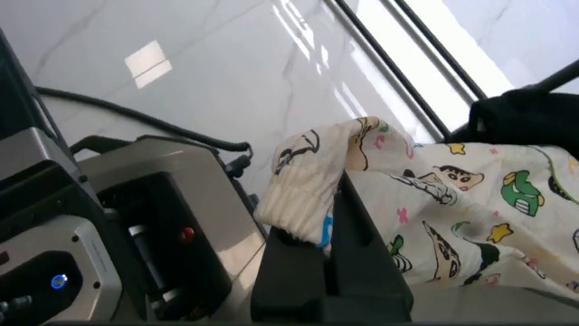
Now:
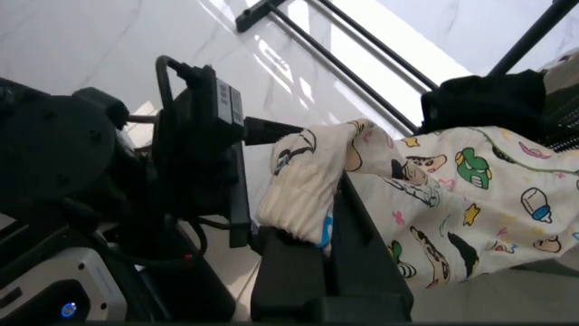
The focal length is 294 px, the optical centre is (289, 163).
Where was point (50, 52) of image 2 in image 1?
out of view
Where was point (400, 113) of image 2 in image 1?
[426, 103]
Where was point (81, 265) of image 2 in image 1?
[75, 238]
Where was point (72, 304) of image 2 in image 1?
[63, 276]
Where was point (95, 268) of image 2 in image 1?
[90, 243]
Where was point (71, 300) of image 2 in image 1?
[61, 272]
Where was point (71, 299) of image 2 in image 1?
[62, 271]
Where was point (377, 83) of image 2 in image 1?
[407, 66]
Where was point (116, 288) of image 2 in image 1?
[111, 266]
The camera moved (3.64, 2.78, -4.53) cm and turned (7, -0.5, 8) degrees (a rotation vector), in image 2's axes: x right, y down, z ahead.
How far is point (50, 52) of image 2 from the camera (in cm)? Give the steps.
Same point in image 1: out of view, so can't triangulate
Depth: about 107.0 cm
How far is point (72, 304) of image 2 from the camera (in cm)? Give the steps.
Same point in image 1: (63, 276)
Lens distortion: small
Without the rotation = (63, 276) rotated by (-7, 0.5, -8) degrees = (74, 351)
Disparity in y = 351 - 304 = 47 px
Pixels from centre = 351 - 163 = 188 px
Depth = (focal length * move down - pixels from centre * move ahead) / disparity = (294 * 2.78 - 188 * (-4.53)) / 47 = (817.32 - (-851.64)) / 47 = 1668.96 / 47 = 35.5 cm
